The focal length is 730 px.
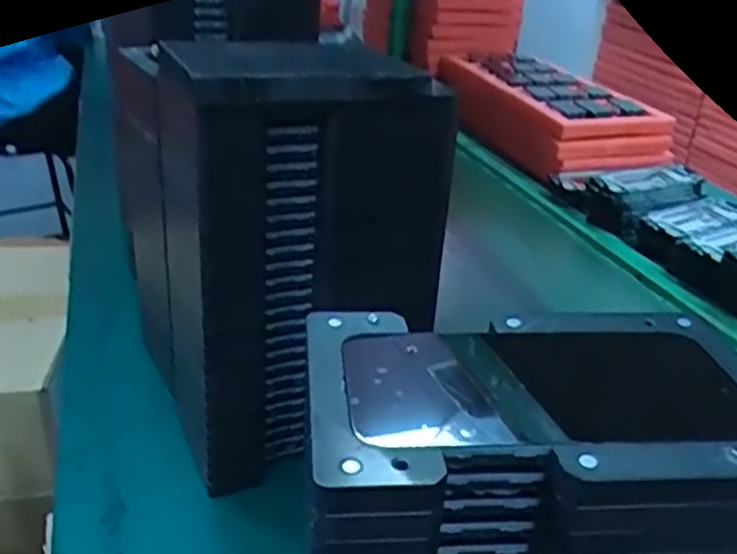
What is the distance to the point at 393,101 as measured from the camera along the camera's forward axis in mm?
478

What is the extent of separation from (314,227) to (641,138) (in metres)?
0.94

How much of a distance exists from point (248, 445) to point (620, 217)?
75.2 cm

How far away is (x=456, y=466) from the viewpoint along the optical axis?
257mm

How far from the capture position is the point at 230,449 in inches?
21.84

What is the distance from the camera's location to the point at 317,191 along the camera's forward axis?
50.5cm

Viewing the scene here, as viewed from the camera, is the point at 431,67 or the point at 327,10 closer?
the point at 431,67

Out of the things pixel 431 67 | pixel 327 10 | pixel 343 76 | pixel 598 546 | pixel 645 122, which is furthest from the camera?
pixel 327 10

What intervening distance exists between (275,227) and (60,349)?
0.45 metres

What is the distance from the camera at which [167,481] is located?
557mm

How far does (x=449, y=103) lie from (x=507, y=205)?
796 mm

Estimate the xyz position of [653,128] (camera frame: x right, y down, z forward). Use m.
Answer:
(0.501, -0.261, 1.277)

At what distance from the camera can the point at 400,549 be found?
0.25 meters

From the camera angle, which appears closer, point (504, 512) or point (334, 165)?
point (504, 512)

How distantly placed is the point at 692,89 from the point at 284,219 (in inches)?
99.56

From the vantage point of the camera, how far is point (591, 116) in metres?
1.28

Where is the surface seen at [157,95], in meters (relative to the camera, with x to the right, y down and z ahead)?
(-0.157, -0.135, 0.543)

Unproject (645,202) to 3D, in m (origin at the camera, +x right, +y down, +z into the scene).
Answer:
(0.414, -0.112, 1.084)

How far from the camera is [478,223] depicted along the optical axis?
127.4 centimetres

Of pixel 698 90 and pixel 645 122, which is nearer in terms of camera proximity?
pixel 645 122

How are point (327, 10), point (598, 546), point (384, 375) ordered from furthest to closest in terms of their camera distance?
point (327, 10)
point (384, 375)
point (598, 546)

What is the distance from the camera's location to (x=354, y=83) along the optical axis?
46.3 centimetres

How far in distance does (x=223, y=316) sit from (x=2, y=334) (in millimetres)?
440
